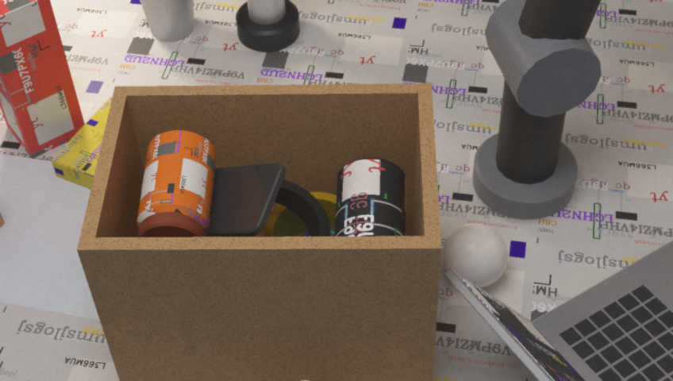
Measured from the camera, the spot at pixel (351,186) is 100.3 cm away.
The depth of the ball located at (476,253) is 108.3 cm.
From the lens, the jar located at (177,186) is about 95.6 cm away.
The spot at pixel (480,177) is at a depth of 119.1 cm.
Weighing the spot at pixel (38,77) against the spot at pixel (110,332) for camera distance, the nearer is the spot at pixel (110,332).
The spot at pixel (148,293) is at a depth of 93.6 cm.
